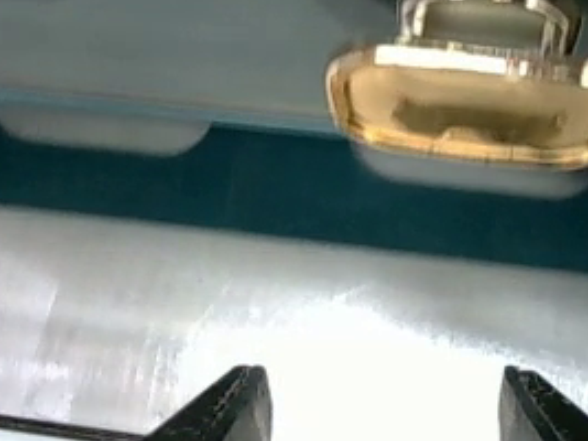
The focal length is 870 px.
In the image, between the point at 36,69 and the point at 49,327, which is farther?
the point at 49,327

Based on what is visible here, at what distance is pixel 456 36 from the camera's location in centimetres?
11.5

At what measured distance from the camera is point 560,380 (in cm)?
21.7

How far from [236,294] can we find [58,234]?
0.179 feet

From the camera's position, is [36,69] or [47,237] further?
[47,237]

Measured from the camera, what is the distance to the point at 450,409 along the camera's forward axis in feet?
0.718

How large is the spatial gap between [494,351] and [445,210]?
0.040m

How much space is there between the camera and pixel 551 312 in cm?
22.3

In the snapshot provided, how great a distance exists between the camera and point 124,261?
0.245 m

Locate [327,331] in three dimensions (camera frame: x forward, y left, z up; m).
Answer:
(0.230, -0.009, -0.030)

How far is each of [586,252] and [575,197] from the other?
16 mm

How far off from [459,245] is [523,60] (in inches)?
5.16

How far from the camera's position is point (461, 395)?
8.65 inches

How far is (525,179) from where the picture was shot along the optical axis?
233mm

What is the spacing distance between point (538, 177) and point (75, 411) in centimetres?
13.9

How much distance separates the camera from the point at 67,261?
24.8cm

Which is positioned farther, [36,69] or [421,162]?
[421,162]

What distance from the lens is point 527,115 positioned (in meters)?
0.112

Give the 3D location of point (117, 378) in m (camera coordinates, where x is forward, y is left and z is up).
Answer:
(0.235, 0.046, -0.042)

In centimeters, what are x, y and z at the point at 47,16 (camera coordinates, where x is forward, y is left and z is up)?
(13.9, 3.7, 3.1)

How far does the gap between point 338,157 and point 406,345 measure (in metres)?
0.056
